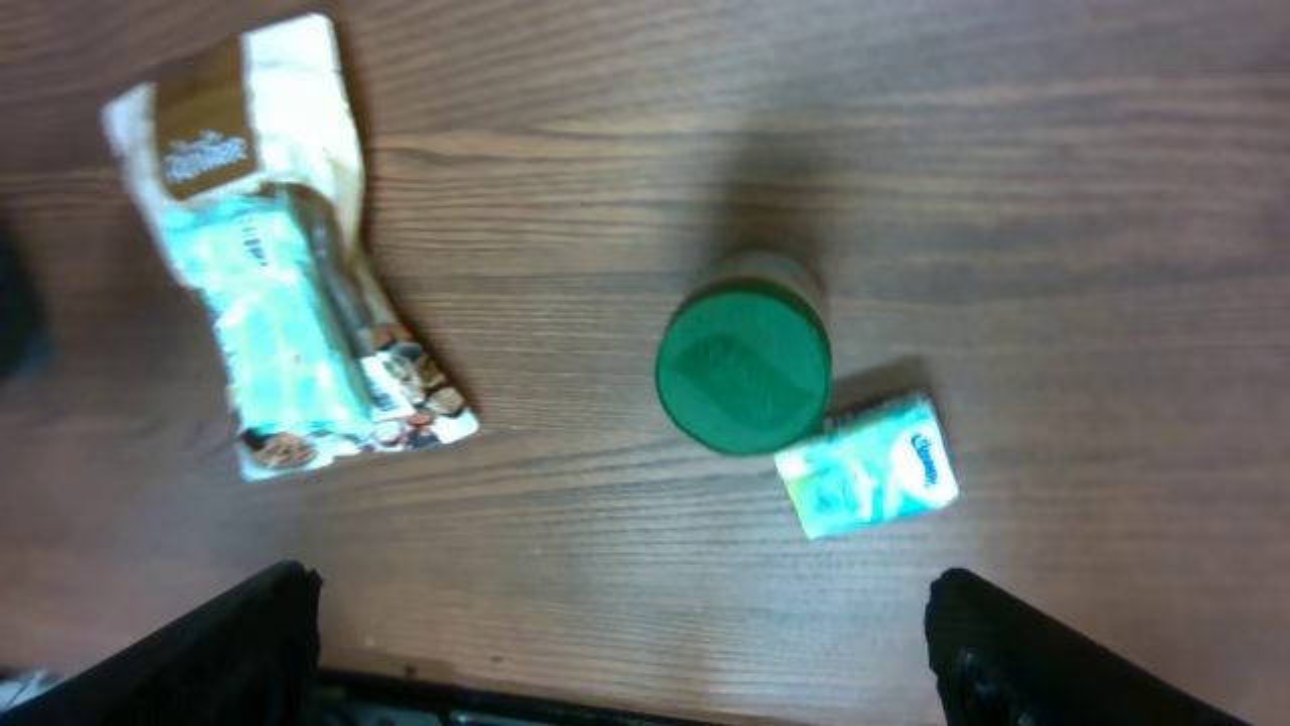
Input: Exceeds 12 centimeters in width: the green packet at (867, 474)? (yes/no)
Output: No.
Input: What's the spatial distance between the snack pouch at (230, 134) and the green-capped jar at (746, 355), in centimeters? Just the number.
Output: 26.7
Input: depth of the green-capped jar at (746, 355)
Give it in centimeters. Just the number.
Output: 23.9
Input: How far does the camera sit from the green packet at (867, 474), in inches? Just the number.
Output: 11.9
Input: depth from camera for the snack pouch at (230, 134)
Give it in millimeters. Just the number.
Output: 310
